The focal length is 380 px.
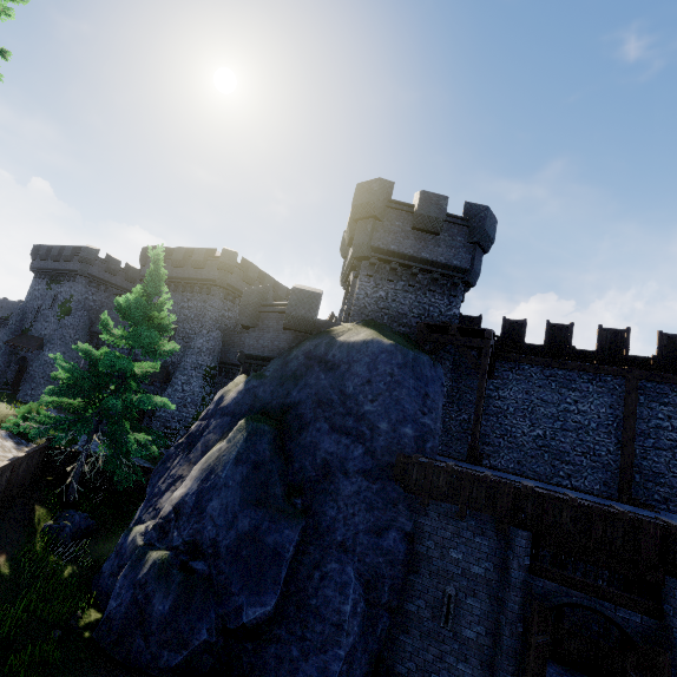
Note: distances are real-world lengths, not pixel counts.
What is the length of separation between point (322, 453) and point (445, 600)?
4.97 meters

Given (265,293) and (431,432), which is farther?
(265,293)

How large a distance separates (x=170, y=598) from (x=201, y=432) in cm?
562

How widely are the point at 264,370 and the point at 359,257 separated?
680cm

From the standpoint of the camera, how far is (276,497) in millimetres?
10951

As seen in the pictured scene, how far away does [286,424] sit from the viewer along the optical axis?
12.9m

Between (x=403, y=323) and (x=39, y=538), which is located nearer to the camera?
(x=39, y=538)

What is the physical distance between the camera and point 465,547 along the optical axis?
413 inches

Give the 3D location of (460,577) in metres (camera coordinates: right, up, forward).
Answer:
(3.21, -6.30, 10.36)

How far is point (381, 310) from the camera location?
17.4 metres

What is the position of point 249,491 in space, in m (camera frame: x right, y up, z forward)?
(-2.57, -4.35, 10.87)

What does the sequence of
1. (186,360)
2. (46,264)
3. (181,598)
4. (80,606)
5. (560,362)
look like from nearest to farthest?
(181,598) < (80,606) < (560,362) < (186,360) < (46,264)

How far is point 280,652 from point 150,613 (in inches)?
130

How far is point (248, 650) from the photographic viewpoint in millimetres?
9361

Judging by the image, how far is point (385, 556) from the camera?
10.6 meters

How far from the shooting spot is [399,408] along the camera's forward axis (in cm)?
1264

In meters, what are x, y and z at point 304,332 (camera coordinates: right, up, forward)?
(-1.49, 0.32, 16.29)

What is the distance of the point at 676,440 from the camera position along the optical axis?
1485 centimetres

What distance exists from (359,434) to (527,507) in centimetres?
487

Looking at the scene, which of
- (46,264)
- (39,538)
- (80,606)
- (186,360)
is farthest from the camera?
(46,264)

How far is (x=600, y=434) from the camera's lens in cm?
1575

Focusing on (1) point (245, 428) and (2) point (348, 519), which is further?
(1) point (245, 428)

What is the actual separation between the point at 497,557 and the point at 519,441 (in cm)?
766
